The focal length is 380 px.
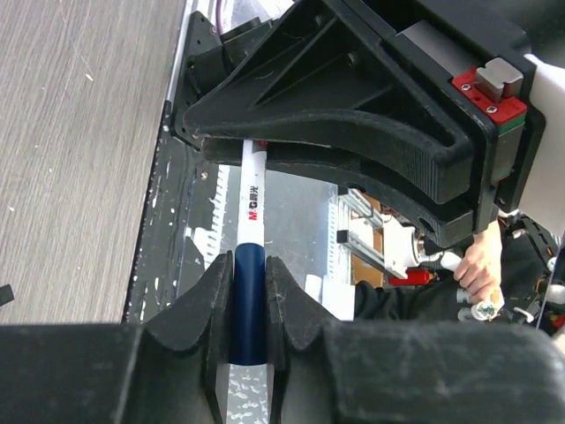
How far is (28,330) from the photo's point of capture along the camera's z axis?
3.2cm

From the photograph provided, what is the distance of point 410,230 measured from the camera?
1074mm

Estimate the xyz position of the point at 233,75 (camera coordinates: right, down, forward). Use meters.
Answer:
(-0.022, -0.061, 0.168)

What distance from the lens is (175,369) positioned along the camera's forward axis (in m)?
0.047

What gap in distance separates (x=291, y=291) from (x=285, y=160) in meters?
0.077

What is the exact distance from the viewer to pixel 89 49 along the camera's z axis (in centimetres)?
38.0

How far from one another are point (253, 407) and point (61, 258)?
34.9cm

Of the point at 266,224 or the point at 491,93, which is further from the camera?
the point at 266,224

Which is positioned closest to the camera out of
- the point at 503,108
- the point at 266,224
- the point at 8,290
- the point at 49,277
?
the point at 503,108

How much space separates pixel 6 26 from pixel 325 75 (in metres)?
0.322

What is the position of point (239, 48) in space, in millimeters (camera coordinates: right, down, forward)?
(-50, -190, 440)

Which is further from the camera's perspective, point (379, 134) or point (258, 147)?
point (258, 147)

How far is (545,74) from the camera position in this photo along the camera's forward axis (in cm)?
10.0

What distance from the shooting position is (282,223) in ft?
2.184

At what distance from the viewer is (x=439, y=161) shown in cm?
10.4

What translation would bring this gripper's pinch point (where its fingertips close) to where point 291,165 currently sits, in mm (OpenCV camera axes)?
(18, -39, 16)

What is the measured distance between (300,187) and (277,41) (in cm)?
57.8

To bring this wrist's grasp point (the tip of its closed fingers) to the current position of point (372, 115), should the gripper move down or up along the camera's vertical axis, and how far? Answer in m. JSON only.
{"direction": "up", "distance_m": 0.048}

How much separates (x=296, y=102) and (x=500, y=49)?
0.224 feet

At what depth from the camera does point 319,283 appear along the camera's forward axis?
0.740 m

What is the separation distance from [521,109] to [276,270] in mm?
77

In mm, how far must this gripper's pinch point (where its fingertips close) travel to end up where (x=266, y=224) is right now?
472

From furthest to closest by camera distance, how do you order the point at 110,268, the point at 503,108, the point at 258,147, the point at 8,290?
the point at 110,268 > the point at 8,290 > the point at 258,147 > the point at 503,108

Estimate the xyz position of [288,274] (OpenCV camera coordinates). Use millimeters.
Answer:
(1, 19, 114)

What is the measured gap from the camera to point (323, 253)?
787 millimetres

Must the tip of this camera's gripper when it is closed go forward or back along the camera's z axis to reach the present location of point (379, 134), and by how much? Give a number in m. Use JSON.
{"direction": "back", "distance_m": 0.031}

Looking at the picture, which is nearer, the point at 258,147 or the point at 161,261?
the point at 258,147
